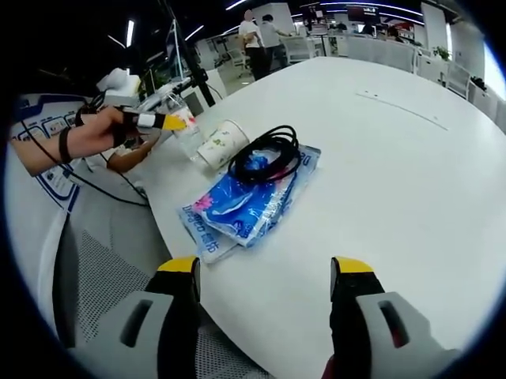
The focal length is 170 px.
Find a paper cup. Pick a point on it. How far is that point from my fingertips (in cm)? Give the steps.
Where the fingertips would meet: pixel (274, 252), depth ≈ 12.8 cm
Paper cup: pixel (229, 138), depth ≈ 27.5 cm
Forward = object depth - fingertip depth = 27.5 - 12.8 = 14.7 cm
Right of the fingertips ≈ -6.4 cm
Down from the fingertips ≈ -13.5 cm
Distance = √(forward² + right² + down²) = √(14.7² + (-6.4)² + (-13.5)²) = 21.0 cm
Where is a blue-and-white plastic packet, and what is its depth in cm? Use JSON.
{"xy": [239, 209], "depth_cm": 20.4}
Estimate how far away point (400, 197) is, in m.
0.167
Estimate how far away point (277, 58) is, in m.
2.581
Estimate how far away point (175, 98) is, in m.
0.268
